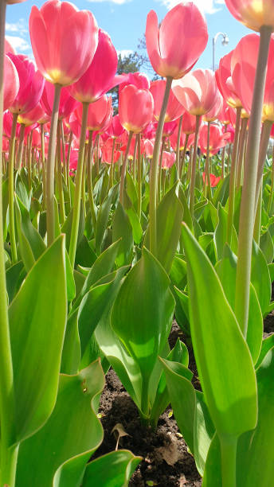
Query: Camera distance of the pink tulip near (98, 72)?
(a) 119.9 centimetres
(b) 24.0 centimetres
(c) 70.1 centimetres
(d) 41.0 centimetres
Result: c
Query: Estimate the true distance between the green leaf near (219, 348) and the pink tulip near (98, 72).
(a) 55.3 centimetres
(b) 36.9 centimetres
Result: b
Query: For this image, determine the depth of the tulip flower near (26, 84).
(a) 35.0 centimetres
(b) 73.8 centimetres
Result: b
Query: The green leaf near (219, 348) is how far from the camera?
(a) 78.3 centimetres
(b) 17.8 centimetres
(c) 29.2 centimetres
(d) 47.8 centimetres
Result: d
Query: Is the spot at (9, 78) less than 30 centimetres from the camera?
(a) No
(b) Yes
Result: a
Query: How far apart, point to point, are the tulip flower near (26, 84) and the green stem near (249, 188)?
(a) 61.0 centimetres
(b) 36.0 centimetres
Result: b
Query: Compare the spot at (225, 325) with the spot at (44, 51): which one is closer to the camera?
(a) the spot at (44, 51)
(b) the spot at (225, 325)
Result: b
